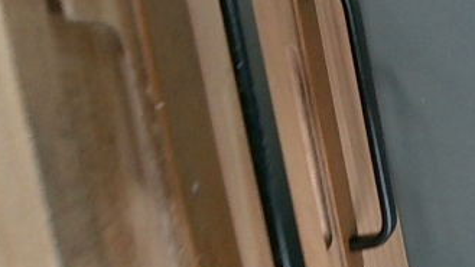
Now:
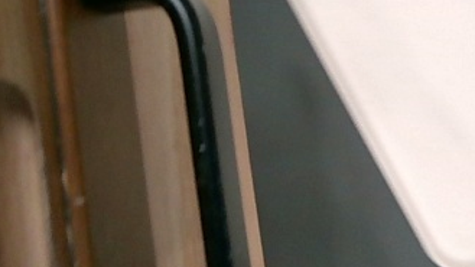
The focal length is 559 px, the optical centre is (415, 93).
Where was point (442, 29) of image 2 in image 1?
out of view
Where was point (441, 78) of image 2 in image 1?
out of view
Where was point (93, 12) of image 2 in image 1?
moved
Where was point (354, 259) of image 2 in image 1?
out of view
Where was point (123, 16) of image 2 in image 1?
moved
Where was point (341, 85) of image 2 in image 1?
out of view
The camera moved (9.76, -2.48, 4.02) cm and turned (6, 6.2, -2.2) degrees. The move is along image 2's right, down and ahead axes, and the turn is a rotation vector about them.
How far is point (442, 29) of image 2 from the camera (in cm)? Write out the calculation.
Same point in image 1: out of view, so can't triangulate
Estimated depth ~ 41.1 cm
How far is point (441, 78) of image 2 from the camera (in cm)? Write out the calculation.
Same point in image 1: out of view, so can't triangulate
Estimated depth ~ 41.1 cm
